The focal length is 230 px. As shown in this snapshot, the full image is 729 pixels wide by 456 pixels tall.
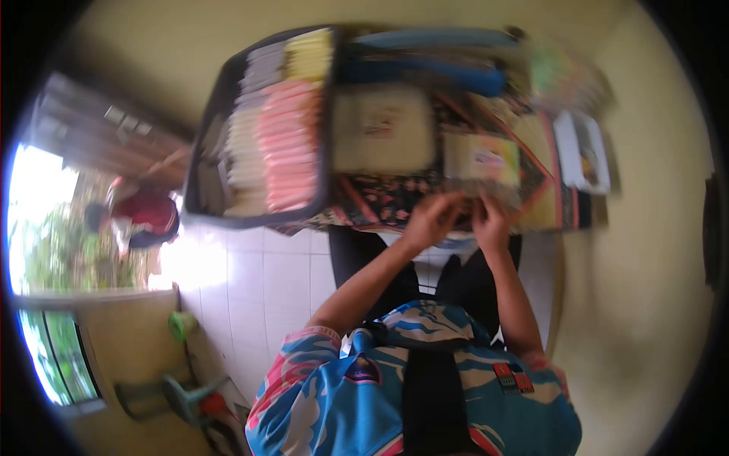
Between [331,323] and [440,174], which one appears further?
[440,174]

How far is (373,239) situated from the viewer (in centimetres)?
82.1

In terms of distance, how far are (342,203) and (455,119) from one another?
33.2 centimetres

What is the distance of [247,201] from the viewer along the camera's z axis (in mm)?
445

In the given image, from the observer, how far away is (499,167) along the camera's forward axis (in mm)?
420

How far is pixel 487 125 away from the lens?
46.1cm

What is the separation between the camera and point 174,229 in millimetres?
1266

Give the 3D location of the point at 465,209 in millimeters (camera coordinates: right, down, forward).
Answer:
(201, -41, 440)

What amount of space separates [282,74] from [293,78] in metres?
0.043

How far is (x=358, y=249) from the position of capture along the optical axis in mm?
737

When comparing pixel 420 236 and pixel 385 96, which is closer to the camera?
pixel 420 236

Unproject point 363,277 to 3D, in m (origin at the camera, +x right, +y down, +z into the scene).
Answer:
(-0.005, 0.088, 0.431)

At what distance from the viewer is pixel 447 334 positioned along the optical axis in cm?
36.4

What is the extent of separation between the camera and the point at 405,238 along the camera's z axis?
0.428 m

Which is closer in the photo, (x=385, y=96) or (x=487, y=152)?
(x=487, y=152)

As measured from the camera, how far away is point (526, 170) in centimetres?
43.6

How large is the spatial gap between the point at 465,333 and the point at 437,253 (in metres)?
0.735

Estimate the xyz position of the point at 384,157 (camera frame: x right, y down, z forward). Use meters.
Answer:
(0.040, -0.159, 0.493)

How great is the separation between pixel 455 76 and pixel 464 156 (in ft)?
0.694

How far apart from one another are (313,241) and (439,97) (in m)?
0.959

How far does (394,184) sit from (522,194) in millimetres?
293
